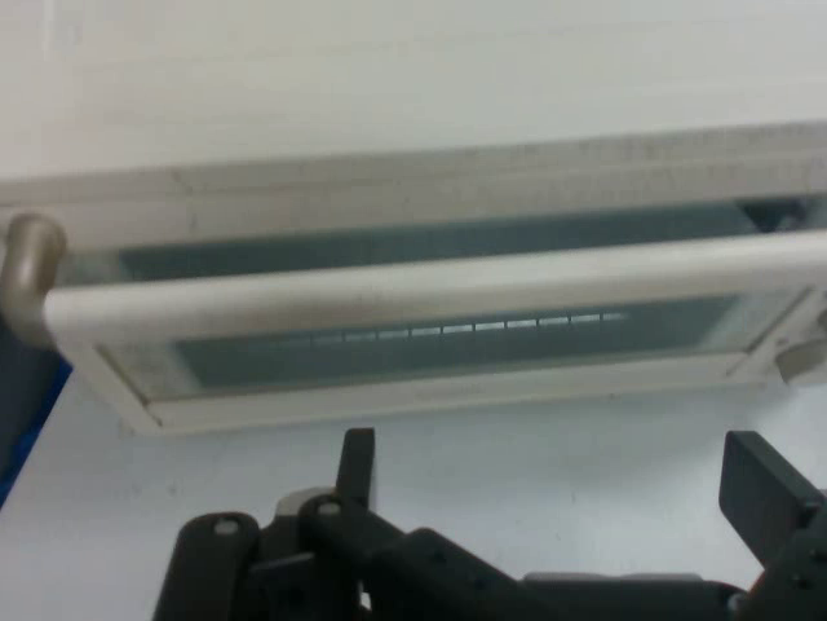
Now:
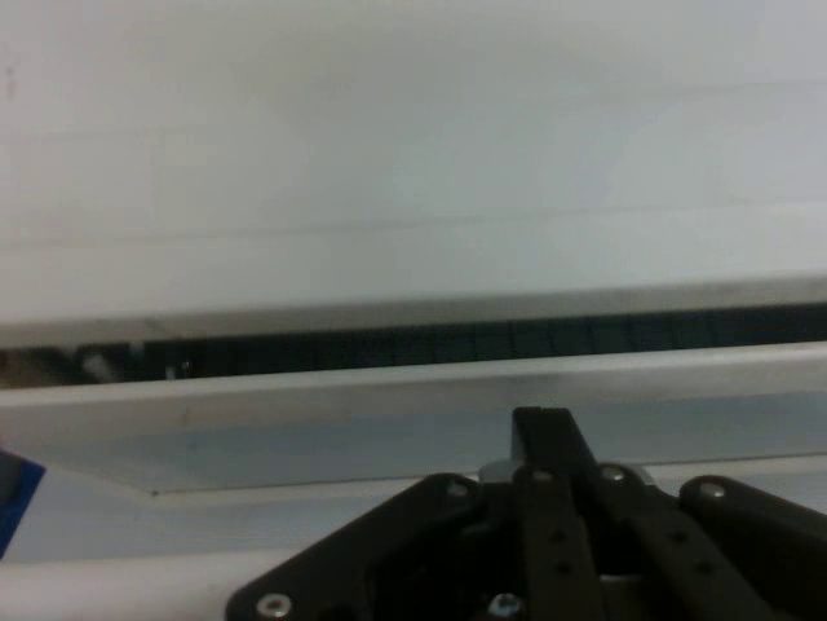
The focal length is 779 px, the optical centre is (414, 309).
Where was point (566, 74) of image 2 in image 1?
[437, 29]
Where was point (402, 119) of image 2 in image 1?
[333, 56]
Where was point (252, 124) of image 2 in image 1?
[237, 60]
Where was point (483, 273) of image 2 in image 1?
[385, 141]
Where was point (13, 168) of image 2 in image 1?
[81, 87]
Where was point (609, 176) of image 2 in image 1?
[462, 86]
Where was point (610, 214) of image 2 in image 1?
[463, 107]
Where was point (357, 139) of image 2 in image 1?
[304, 67]
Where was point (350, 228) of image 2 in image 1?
[301, 117]
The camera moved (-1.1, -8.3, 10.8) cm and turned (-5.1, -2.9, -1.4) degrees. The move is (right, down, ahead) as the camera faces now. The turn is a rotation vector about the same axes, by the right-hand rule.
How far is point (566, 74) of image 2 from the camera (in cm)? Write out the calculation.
Same point in image 1: (437, 29)
Lens distortion: small
Without the rotation = (437, 29) rotated by (5.1, 2.9, 1.4) degrees = (486, -52)
Disparity in y = -52 − 74 = -126 px
Pixels from centre = -52 − 309 = -361 px
Depth = (focal length × move down − pixels from centre × move ahead) / disparity = (779 × (-8.3) − (-361) × 10.8) / (-126) = (-6465.7 − (-3898.8)) / (-126) = -2566.9 / (-126) = 20.4 cm
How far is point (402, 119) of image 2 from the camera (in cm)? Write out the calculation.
Same point in image 1: (333, 56)
Lens distortion: small
Without the rotation = (333, 56) rotated by (5.1, 2.9, 1.4) degrees = (378, -24)
Disparity in y = -24 − 119 = -143 px
Pixels from centre = -24 − 309 = -333 px
Depth = (focal length × move down − pixels from centre × move ahead) / disparity = (779 × (-8.3) − (-333) × 10.8) / (-143) = (-6465.7 − (-3596.4)) / (-143) = -2869.3 / (-143) = 20.1 cm
